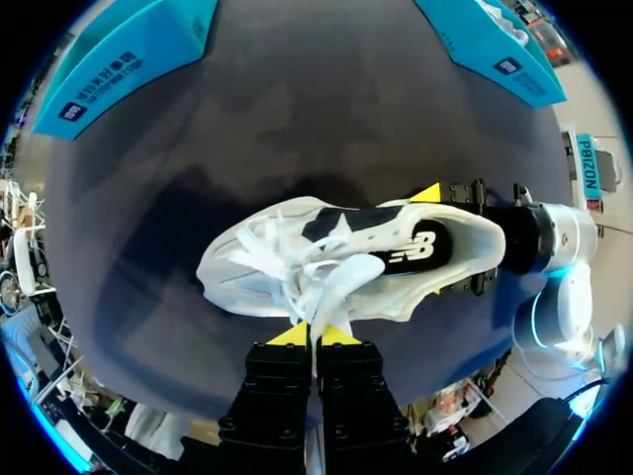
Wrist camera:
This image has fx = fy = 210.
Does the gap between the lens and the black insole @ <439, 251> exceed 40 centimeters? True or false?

False

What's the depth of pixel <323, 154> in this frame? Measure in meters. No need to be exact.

0.22 meters

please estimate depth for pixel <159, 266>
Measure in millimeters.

221 millimeters

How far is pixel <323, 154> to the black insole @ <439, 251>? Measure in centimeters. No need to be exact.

17 centimeters

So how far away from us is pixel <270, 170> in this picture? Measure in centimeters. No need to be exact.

22 centimeters

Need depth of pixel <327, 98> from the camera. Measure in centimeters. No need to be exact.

21 centimeters

